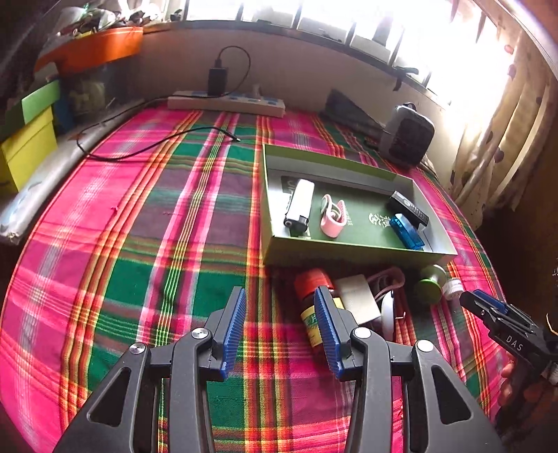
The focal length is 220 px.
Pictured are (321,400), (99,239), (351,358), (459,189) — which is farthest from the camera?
(459,189)

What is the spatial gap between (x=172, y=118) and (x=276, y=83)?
0.28 metres

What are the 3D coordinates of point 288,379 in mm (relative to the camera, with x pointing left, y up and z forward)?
(-6, -96, 122)

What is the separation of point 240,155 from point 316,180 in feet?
0.35

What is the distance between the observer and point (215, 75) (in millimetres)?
337

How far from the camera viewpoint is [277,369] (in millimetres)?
125

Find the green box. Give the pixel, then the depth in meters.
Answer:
[348, 251], 0.163 meters

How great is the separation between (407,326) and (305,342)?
107 millimetres

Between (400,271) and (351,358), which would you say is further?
(400,271)

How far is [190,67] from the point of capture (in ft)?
1.23

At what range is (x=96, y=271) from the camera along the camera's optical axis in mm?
130

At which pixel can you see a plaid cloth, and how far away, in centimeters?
(140, 216), 17.5 centimeters

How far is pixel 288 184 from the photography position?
0.820 ft

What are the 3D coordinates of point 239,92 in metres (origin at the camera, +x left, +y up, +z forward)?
(0.091, 0.335, 0.411)

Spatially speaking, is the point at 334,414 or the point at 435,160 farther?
the point at 435,160

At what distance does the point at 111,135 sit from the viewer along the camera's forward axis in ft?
0.85

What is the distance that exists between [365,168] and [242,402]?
0.30 metres

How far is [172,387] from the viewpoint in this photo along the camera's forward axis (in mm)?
47

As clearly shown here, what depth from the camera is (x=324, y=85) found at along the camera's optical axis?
44.6 cm
